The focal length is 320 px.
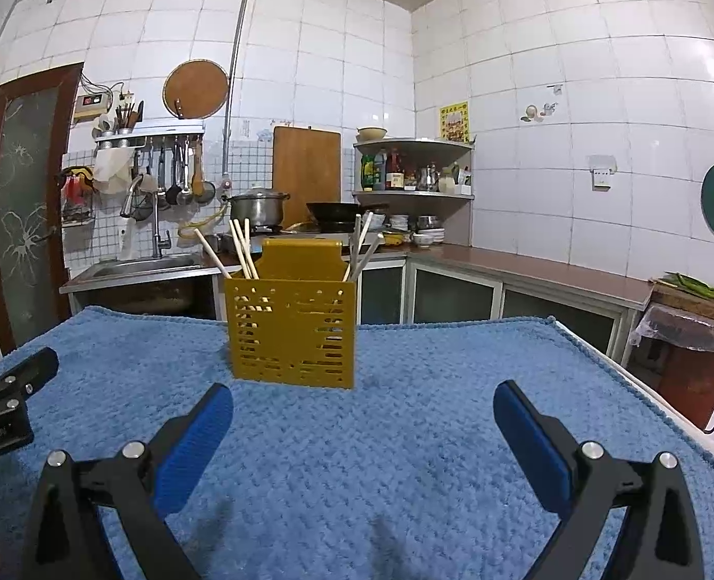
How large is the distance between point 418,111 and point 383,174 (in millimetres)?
723

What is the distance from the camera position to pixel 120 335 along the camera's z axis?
17.71 inches

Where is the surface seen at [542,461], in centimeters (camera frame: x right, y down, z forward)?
(5.0, 4.6, 6.5)

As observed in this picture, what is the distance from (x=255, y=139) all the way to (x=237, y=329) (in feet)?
5.121

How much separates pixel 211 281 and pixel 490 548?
3.756ft

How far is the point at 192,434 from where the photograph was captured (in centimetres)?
7.6

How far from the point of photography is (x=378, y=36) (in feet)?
5.922

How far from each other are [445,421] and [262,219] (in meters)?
1.214

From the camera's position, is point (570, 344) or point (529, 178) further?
point (529, 178)

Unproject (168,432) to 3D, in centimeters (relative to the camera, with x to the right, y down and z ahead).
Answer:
(-5.3, 4.0, 7.2)

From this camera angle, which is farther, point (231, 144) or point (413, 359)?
point (231, 144)

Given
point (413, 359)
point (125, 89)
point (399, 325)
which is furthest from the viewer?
point (125, 89)

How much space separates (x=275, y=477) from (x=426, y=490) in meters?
0.122

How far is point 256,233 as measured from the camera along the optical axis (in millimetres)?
1319

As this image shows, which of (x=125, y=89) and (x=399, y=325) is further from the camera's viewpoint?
(x=125, y=89)

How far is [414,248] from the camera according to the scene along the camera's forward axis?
1.681 m

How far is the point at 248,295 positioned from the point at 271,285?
0.031 metres

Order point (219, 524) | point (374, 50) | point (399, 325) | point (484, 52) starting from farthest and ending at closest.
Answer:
point (374, 50), point (484, 52), point (399, 325), point (219, 524)

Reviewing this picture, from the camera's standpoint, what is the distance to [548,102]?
1.261 m

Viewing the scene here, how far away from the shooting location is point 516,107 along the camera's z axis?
1437 millimetres

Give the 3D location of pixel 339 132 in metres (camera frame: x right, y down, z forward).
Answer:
(-0.110, -0.999, 1.844)

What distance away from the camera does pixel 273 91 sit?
1.549 m

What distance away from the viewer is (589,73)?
0.995 m
